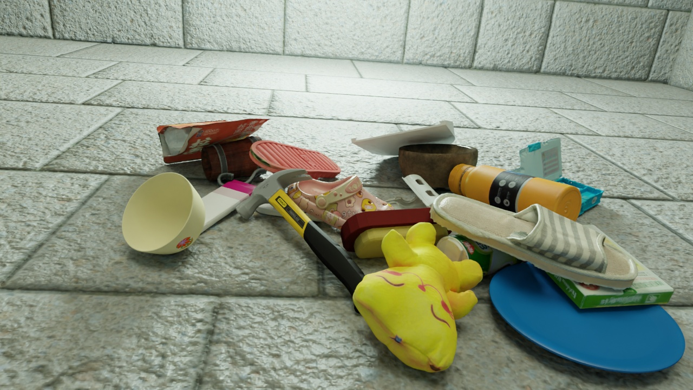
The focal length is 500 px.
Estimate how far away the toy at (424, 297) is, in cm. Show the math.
Opposite edges: (435, 230), (375, 337)
Actual size across the line of sight ≈ 14.4 cm
Apparent size = sqrt((435 - 375)^2 + (337 - 230)^2) = 123 px
Distance = focal length * actual size / apparent size = 500 * 14.4 / 123 = 58.5 cm
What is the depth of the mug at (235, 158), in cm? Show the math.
Opposite edges: (201, 152), (261, 139)
Actual size across the line of sight ≈ 12.1 cm
Apparent size = sqrt((261 - 201)^2 + (152 - 139)^2) = 61 px
Distance = focal length * actual size / apparent size = 500 * 12.1 / 61 = 99.2 cm
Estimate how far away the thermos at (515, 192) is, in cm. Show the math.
Opposite edges: (448, 175), (581, 207)
Actual size across the line of sight ≈ 23.8 cm
Apparent size = sqrt((581 - 448)^2 + (207 - 175)^2) = 137 px
Distance = focal length * actual size / apparent size = 500 * 23.8 / 137 = 86.9 cm
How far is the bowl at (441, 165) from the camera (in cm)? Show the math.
Opposite edges: (398, 163), (476, 163)
Actual size across the line of sight ≈ 16.2 cm
Apparent size = 476 - 398 = 78 px
Distance = focal length * actual size / apparent size = 500 * 16.2 / 78 = 103.8 cm
